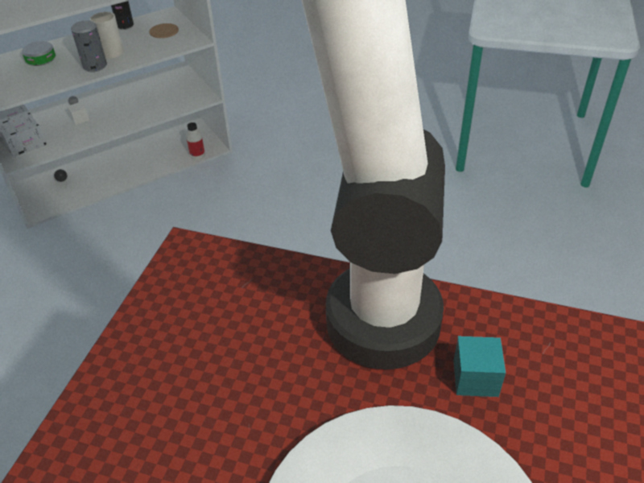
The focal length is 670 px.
what is distance of the point at (577, 81) to the camera
Report lengths in m. Digits only. 2.47
what is distance of the cube at (479, 366) to the camera
Report lengths in m. Digits only. 0.54
what is distance of the point at (49, 80) to the camera
Report lengths in m. Digits only. 1.81
what is distance of the point at (237, 118) to the camera
Report lengths in m. Digits only. 2.35
what is distance of the point at (102, 322) to the camera
Report lengths in m. Digits only. 1.71
what is distance of the point at (468, 344) to the camera
Report lengths in m. Digits only. 0.56
Range to the point at (154, 249), in m? Digits only. 1.90
